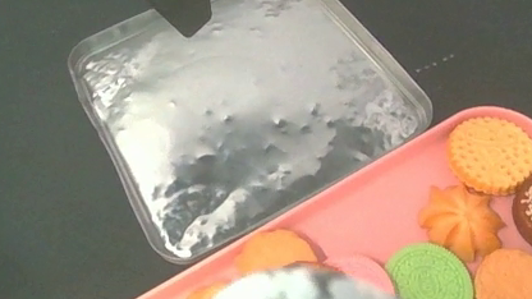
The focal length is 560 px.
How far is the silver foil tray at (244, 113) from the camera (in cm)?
36.7
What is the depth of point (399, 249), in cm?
28.2
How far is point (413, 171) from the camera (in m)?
0.32
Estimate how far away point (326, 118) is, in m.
0.34
